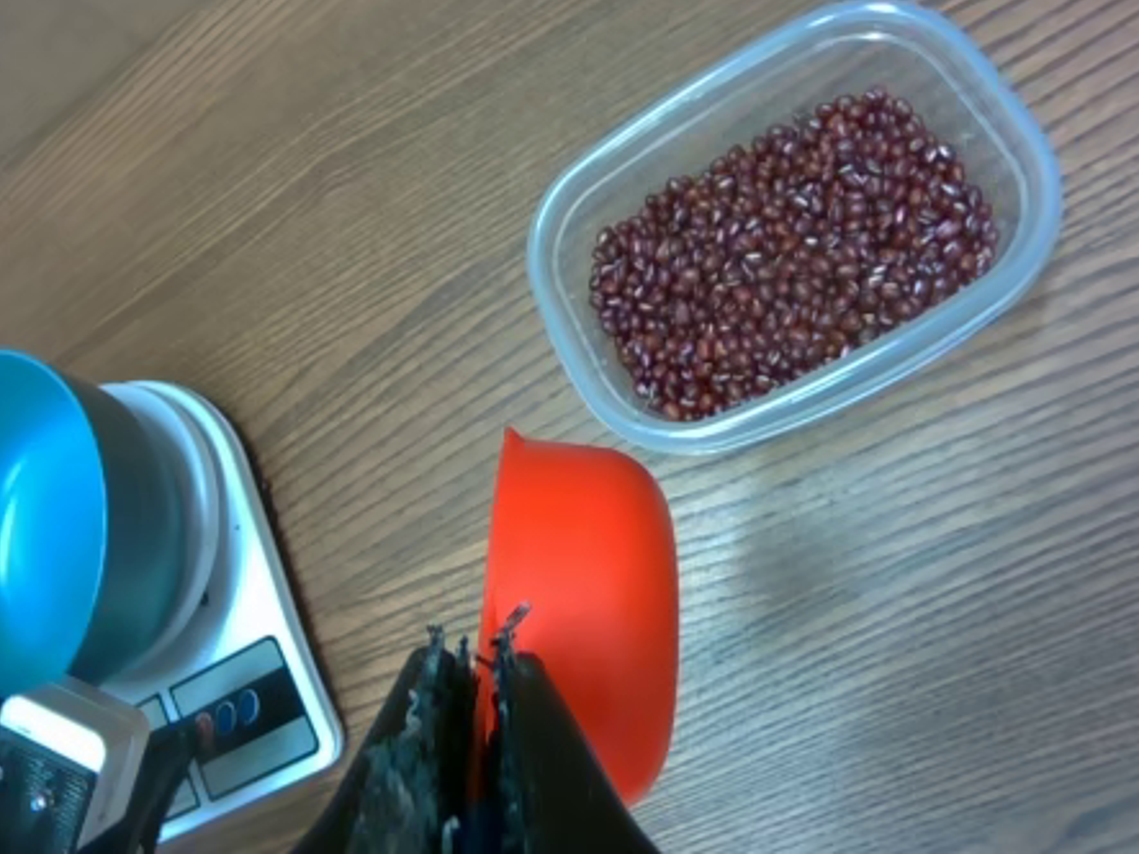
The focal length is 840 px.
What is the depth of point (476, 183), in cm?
40.2
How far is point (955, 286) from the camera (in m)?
0.27
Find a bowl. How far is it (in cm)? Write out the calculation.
Pixel: (867, 42)
Opposite edges: (567, 369), (1015, 96)
Apparent size = √((1015 - 567)² + (369 - 96)²) = 525 px
Real size ≈ 15.7 cm
Distance from the camera = focal length × real size / apparent size = 840 × 15.7 / 525 = 25.1 cm
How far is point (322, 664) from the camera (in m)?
0.39
